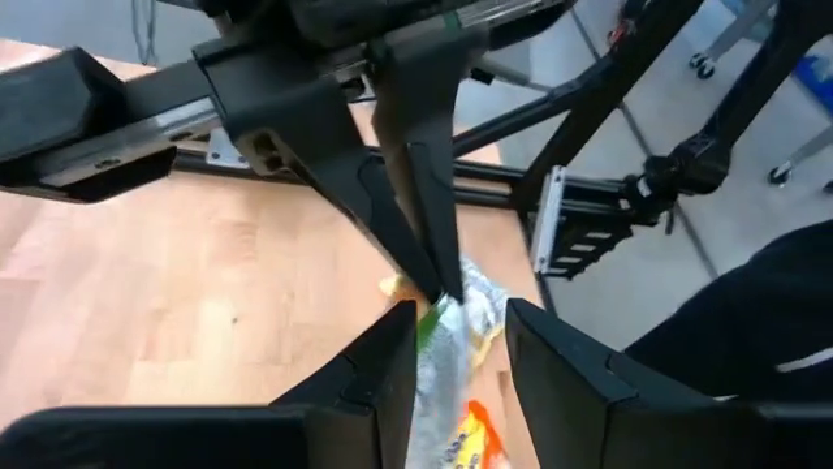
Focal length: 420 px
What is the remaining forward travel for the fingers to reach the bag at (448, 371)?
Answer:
8 millimetres
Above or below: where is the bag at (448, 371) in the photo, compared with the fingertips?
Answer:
below
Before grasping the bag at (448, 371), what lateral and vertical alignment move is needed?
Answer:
2 millimetres left, then 25 millimetres down
